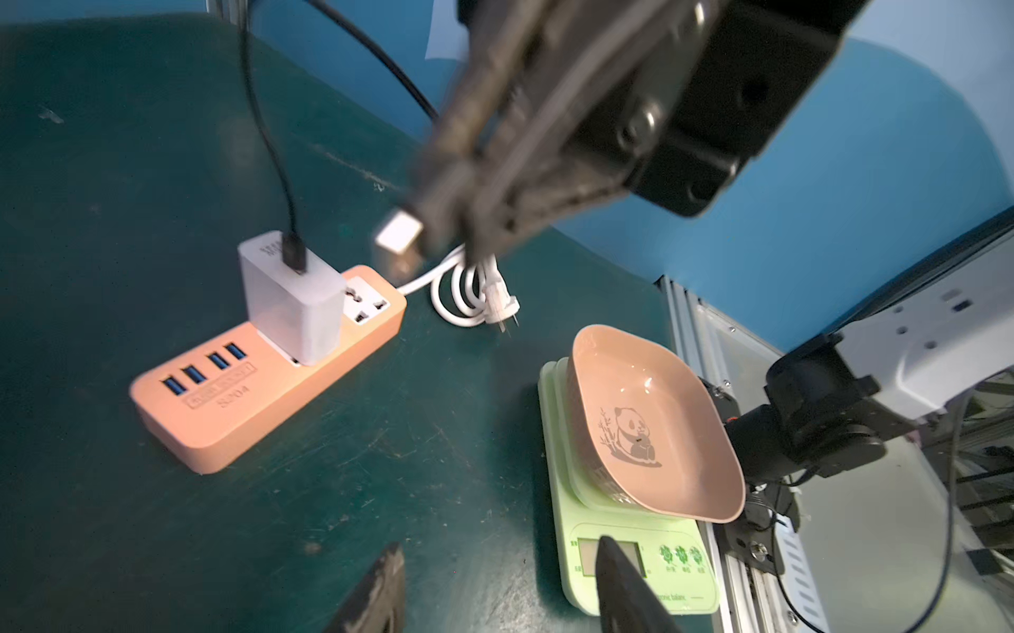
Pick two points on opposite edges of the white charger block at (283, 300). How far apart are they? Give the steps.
True span ~ 5.5 cm
Edges: (259, 330), (320, 257)
Span in the image = sqrt((320 - 259)**2 + (330 - 257)**2) = 95 px
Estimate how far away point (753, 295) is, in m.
0.563
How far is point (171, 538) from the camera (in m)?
0.164
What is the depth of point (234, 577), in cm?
16.6
